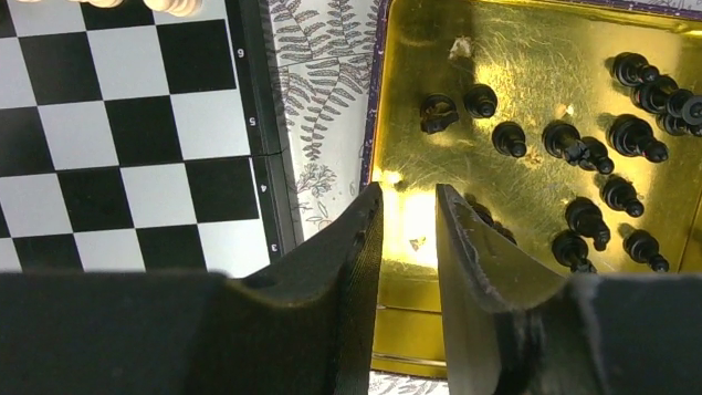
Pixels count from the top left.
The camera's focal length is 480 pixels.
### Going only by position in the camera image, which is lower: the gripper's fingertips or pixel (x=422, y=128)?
the gripper's fingertips

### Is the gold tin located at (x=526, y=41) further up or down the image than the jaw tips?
up

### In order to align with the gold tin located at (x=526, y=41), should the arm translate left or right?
right

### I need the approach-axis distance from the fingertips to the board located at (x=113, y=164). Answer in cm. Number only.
5.4

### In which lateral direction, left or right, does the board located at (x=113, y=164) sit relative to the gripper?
left

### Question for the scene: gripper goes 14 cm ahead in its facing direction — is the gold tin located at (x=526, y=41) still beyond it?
no

